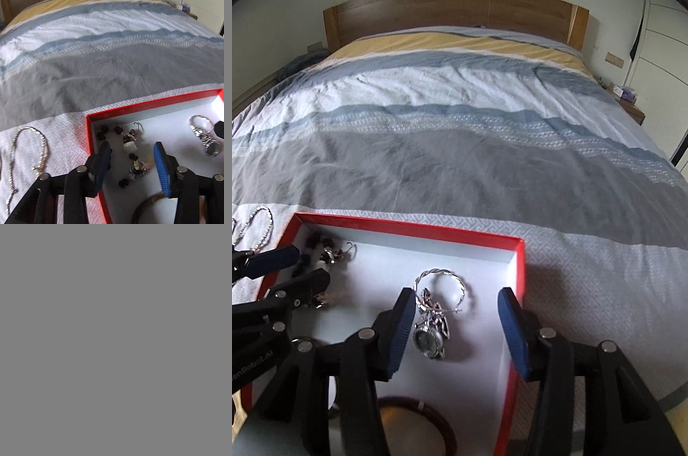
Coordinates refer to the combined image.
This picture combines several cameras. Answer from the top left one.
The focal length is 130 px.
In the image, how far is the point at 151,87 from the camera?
0.193 m

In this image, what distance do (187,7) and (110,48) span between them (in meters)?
1.722

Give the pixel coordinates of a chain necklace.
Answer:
(43, 146)

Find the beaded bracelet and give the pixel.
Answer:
(131, 153)

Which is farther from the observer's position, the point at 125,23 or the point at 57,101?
the point at 125,23

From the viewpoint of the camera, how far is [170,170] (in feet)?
0.229

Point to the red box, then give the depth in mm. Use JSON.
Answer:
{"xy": [149, 106], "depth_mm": 146}

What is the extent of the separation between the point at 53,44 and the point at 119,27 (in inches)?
8.30

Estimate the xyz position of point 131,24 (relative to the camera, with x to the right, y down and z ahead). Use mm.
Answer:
(54, -301, 365)

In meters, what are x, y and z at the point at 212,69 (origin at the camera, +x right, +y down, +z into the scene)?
(0.230, -0.100, 0.219)

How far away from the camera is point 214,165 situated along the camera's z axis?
122 millimetres

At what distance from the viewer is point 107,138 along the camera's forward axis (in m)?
0.156

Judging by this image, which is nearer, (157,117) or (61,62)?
(157,117)

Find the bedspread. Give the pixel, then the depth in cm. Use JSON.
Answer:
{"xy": [107, 69], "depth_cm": 22.2}

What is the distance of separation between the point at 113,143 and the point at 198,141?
11.4cm

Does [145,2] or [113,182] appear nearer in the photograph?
[113,182]

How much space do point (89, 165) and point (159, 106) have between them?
0.355 feet

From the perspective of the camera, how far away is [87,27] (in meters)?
0.365

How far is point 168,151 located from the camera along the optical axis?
0.142m

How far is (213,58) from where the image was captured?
0.250 m

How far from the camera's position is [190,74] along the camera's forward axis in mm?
208
